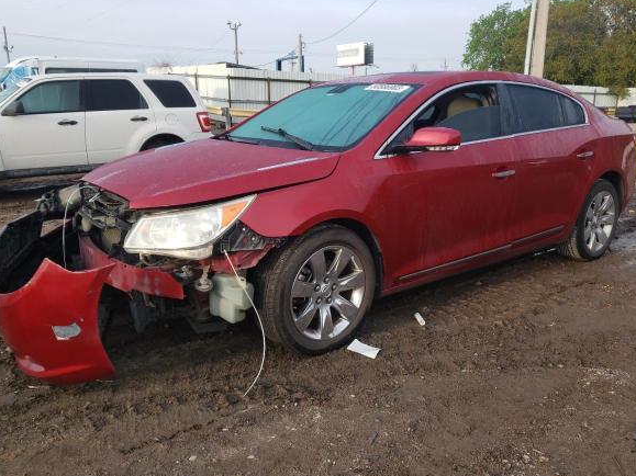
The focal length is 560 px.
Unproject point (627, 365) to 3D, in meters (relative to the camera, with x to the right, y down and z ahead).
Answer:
(1.90, 0.79, 3.48)

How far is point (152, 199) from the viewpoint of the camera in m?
2.94

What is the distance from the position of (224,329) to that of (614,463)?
2.13 metres

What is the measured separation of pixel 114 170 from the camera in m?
3.59

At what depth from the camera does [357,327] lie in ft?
11.7

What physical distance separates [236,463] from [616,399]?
2.07 meters

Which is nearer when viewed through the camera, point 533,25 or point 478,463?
point 478,463

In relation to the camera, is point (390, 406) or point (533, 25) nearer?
point (390, 406)

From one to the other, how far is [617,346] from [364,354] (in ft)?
5.62

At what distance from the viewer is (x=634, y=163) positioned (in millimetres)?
5783

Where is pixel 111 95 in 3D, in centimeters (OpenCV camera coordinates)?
(-327, -226, 891)

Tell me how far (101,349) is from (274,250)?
1.02m

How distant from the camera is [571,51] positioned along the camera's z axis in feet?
159

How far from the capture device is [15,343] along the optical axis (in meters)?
2.72

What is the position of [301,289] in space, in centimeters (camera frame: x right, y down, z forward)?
(-9, 29, 322)

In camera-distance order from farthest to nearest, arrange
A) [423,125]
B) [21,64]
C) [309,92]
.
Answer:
[21,64], [309,92], [423,125]

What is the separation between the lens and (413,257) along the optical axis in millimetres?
3768

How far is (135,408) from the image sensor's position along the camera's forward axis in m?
2.87

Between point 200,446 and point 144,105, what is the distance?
24.7 ft

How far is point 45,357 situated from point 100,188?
42.0 inches

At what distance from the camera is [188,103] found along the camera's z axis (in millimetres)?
9380

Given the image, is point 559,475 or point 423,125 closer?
point 559,475

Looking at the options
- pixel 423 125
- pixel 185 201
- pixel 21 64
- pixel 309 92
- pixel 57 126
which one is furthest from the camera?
pixel 21 64
